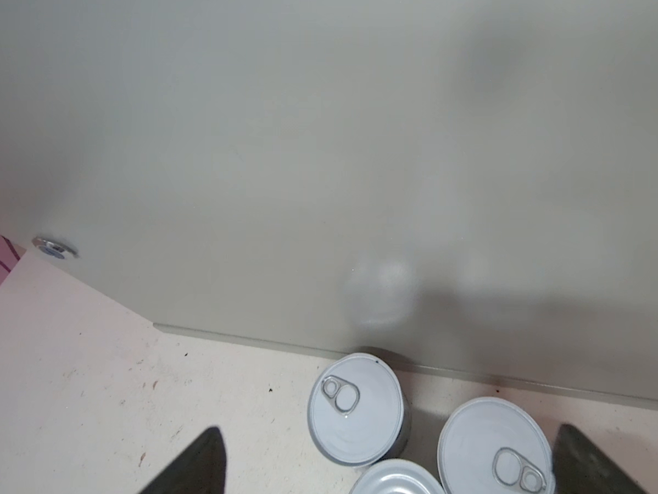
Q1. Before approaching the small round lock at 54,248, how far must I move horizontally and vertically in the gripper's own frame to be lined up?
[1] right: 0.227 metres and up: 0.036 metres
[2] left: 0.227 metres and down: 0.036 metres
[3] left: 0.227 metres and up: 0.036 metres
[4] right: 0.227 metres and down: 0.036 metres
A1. [2] left: 0.227 metres and down: 0.036 metres

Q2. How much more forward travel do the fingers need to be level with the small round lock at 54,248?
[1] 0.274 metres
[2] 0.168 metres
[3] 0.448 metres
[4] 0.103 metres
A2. [2] 0.168 metres

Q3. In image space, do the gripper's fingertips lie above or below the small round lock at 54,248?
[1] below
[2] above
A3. [1] below

